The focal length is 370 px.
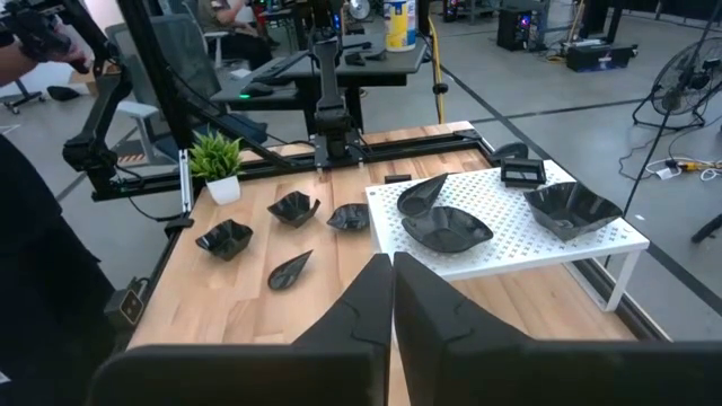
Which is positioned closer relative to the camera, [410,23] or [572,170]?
[410,23]

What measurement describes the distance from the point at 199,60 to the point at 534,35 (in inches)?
169.09

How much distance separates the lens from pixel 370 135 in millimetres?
1075

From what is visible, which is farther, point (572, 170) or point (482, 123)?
point (482, 123)

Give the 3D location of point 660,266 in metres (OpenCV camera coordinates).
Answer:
(1.354, 0.273, 1.618)

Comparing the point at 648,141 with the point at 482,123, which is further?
the point at 482,123

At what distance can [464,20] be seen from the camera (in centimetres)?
651.7

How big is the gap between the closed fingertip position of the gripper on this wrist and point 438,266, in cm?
34.5

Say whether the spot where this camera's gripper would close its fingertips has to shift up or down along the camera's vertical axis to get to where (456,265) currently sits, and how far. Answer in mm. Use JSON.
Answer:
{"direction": "down", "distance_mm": 53}

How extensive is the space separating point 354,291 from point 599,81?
14.429ft

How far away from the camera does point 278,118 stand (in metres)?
3.659

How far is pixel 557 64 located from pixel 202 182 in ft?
14.534

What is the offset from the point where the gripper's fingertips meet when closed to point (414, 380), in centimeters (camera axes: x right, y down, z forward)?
(0.2, 2.0, -2.8)

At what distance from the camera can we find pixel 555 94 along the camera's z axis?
343.8 centimetres

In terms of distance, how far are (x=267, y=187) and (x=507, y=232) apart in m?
0.596

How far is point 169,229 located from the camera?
79.2 centimetres

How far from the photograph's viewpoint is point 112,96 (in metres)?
0.969

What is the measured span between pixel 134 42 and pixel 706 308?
208.5cm

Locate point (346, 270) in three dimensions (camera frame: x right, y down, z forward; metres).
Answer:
(-0.018, 0.113, 0.642)

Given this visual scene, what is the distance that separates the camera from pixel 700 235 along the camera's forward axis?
1.716 m

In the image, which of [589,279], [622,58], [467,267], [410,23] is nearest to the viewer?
[467,267]

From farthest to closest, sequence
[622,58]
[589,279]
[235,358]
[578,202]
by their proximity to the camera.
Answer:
[622,58] > [589,279] > [578,202] > [235,358]

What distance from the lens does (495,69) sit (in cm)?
419.1

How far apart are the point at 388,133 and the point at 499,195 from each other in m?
0.588

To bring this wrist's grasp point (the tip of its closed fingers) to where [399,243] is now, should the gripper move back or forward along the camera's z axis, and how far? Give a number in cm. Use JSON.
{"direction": "forward", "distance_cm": 37.2}

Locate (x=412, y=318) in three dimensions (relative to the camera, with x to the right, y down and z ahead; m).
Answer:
(0.012, 0.025, 0.081)

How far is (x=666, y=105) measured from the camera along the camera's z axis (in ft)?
8.686
